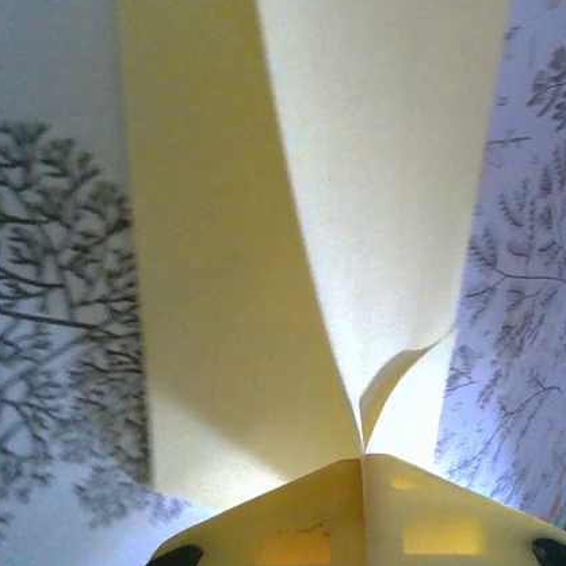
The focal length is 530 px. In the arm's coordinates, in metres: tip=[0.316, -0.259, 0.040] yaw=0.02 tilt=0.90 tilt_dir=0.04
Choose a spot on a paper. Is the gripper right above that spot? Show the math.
Paper: at (312, 168)
Going straight down, the gripper lands at: (281, 434)
Offset right in the image ~ 0.012 m
Offset up in the image ~ 0.051 m
Image right, in the arm's axes = (cos(yaw), sin(yaw)) = (cos(0.02), sin(0.02)) = (1.000, 0.020)
Image up, in the arm's axes = (-sin(yaw), cos(yaw)) = (-0.020, 1.000)
Move = offset right * image right + offset up * image up = 0.012 * (1.000, 0.020) + 0.051 * (-0.020, 1.000) = (0.011, 0.051) m
New position = tip + move = (0.316, -0.259) + (0.011, 0.051) = (0.327, -0.208) m
Distance to move = sqrt(0.011**2 + 0.051**2) = 0.052 m
Lined up (within 0.02 m)? 0.052 >= 0.02, so no
